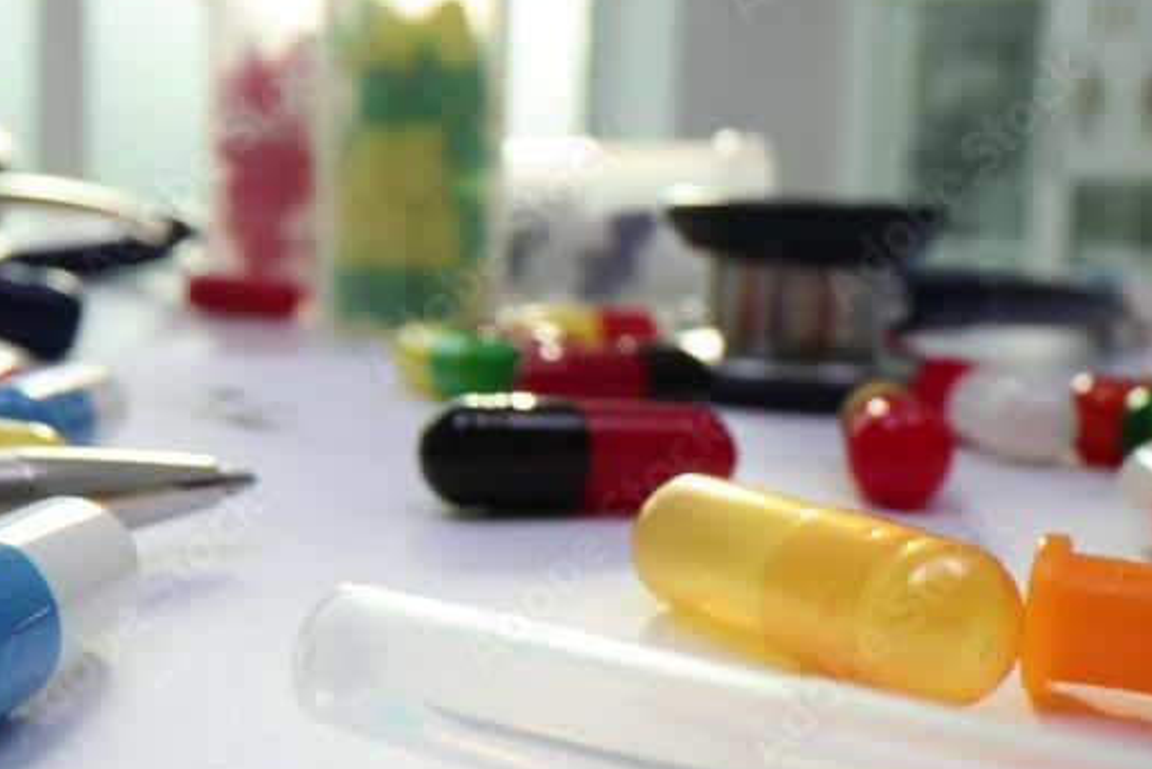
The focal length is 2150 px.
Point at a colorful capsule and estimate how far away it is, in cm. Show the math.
Location: (832, 588)
Edges: (635, 525), (1011, 646)
Span in the image = √((1011 − 635)² + (646 − 525)²) = 395 px
Real span ≈ 2.1 cm
Depth = focal length × real span / span in the image = 2150 × 2.1 / 395 = 11.4 cm
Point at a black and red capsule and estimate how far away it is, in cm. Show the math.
Location: (568, 451)
Edges: (422, 458), (734, 447)
Span in the image = √((734 − 422)² + (458 − 447)²) = 312 px
Real span ≈ 2.2 cm
Depth = focal length × real span / span in the image = 2150 × 2.2 / 312 = 15.2 cm
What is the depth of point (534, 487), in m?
0.148
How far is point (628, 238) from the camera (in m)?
0.302
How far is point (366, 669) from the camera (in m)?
0.107
